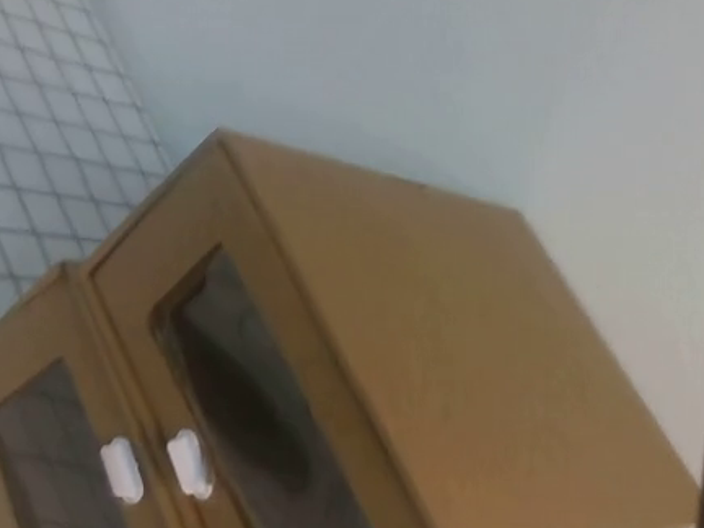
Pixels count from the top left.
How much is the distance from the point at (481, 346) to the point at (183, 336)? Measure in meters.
0.18 meters
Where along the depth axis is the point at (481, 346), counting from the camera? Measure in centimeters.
59 centimeters
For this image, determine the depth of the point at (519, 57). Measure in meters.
0.81 meters
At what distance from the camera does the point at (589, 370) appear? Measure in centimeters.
70 centimeters
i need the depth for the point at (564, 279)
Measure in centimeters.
78 centimeters
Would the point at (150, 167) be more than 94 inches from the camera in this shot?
no
